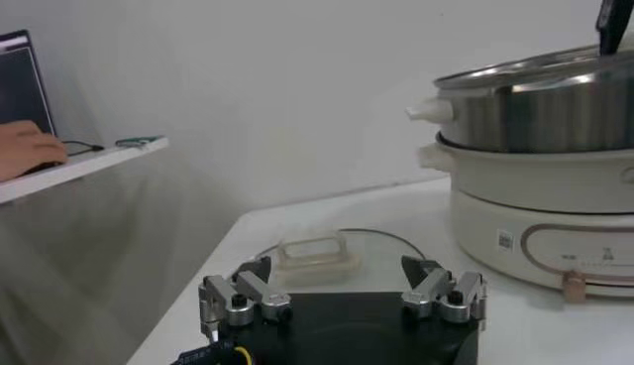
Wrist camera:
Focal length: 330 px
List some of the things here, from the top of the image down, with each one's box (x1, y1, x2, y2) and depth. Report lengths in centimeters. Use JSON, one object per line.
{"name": "laptop", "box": [0, 30, 55, 135], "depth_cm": 63.8}
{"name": "white electric cooker", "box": [407, 47, 634, 302], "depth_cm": 28.4}
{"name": "stainless steel steamer pot", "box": [407, 47, 634, 153], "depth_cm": 25.3}
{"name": "white shelf", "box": [0, 138, 168, 203], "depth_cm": 43.9}

